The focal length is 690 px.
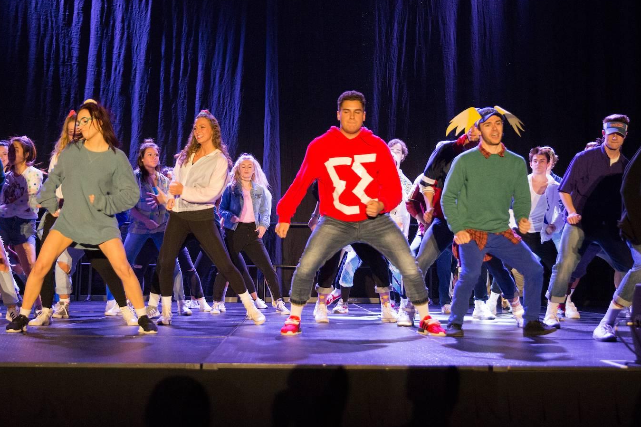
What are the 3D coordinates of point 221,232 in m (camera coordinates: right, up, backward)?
(-1.21, -0.24, -8.43)

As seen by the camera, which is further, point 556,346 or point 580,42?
point 580,42

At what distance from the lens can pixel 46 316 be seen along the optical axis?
18.5 feet

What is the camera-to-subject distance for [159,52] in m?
9.60

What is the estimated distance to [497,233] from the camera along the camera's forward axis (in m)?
4.82

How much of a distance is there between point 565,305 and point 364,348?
4.31 meters

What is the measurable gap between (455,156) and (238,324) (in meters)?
2.36

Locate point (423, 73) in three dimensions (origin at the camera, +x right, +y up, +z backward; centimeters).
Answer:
(143, 195, -959)

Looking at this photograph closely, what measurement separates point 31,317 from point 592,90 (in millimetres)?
7685

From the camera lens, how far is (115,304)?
7293 mm

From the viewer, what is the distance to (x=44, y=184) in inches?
201

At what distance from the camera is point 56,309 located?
21.9ft

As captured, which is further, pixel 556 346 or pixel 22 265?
pixel 22 265

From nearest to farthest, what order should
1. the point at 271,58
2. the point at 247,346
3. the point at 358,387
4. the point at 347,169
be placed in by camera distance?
the point at 358,387 → the point at 247,346 → the point at 347,169 → the point at 271,58

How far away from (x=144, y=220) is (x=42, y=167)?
12.3 feet

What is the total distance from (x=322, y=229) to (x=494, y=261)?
1.58 metres

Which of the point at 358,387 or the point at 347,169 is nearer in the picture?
the point at 358,387

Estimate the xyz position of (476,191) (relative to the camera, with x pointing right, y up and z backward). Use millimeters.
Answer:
(1091, 154, -4864)

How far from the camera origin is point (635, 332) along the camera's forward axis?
12.0ft

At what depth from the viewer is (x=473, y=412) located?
332cm

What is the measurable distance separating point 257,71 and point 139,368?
687cm

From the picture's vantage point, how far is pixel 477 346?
434 cm

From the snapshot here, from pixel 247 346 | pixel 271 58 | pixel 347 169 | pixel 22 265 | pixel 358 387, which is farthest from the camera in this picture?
pixel 271 58
